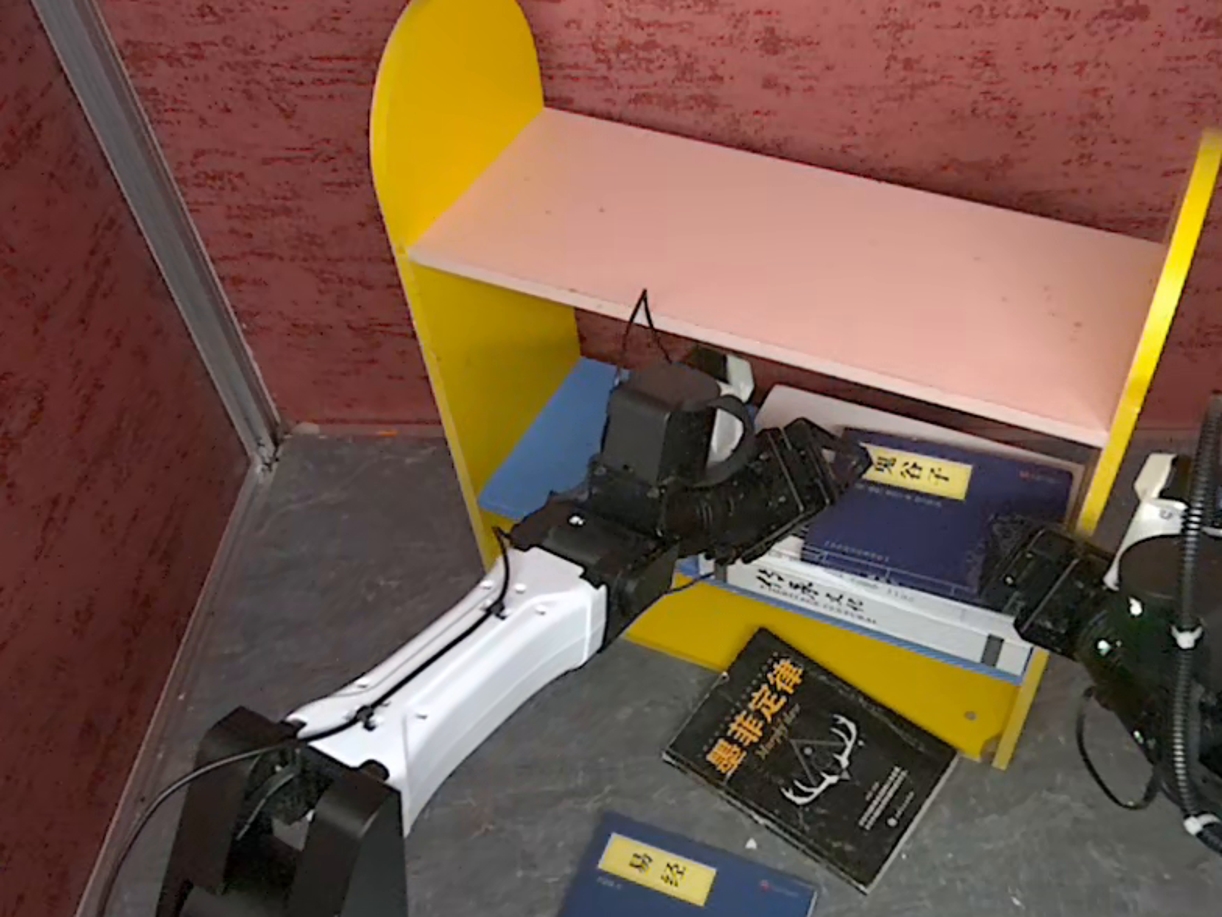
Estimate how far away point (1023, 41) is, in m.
0.94
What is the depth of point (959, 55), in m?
0.95
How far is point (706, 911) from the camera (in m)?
0.90
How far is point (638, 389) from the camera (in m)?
0.67
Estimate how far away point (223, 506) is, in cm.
122.7
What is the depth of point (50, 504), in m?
0.91
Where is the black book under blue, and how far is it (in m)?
(842, 768), 0.964 m
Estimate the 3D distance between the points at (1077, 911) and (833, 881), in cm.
19.7
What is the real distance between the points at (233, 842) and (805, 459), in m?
0.42
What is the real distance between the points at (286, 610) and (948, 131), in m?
0.77
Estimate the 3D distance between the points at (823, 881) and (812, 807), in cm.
6.1
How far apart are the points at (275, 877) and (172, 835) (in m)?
0.53
